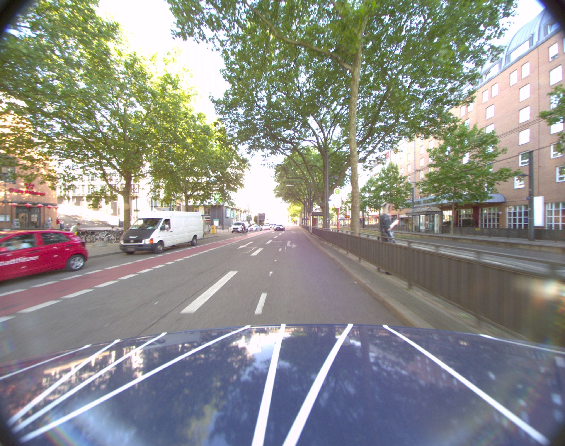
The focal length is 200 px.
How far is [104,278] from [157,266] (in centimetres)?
176

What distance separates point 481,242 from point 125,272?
2115cm

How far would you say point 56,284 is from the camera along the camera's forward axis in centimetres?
590

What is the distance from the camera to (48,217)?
28.9m

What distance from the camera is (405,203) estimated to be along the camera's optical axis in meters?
32.4

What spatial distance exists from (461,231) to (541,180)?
14176 mm

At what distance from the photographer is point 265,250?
40.0 feet

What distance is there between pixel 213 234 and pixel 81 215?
41.2 meters

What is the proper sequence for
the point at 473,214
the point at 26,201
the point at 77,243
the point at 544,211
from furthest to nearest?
the point at 473,214 → the point at 26,201 → the point at 544,211 → the point at 77,243

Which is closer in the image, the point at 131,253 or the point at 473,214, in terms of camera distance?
the point at 131,253

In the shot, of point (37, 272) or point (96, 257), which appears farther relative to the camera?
point (96, 257)

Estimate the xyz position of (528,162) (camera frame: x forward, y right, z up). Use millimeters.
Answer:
(24447, 30233, 7738)

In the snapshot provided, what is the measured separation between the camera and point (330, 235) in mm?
11446

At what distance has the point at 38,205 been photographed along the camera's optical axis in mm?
26317

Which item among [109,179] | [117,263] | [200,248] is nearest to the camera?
[117,263]

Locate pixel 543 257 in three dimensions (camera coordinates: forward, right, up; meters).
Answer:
(9.08, 11.88, -1.50)

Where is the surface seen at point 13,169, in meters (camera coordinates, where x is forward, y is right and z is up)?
(12.99, -17.71, 3.63)

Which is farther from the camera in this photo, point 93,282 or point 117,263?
point 117,263

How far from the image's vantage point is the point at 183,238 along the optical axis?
44.0 ft

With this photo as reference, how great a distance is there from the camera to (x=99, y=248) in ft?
43.7

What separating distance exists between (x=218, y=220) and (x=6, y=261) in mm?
51250

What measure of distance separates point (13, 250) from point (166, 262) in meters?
4.23

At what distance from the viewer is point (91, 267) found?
323 inches
